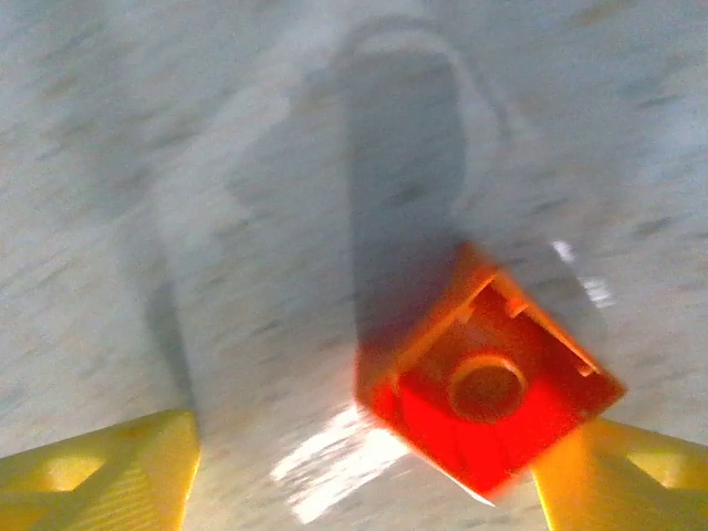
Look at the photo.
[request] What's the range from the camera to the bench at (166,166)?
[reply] 3.1 in
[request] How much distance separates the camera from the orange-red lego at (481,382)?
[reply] 3.1 in
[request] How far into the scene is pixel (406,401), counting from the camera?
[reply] 3.1 in
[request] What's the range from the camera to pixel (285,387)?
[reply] 3.6 in
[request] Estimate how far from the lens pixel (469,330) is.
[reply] 3.1 in
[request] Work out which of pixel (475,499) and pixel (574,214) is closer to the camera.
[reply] Pixel (574,214)
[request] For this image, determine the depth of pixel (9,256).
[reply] 3.4 in
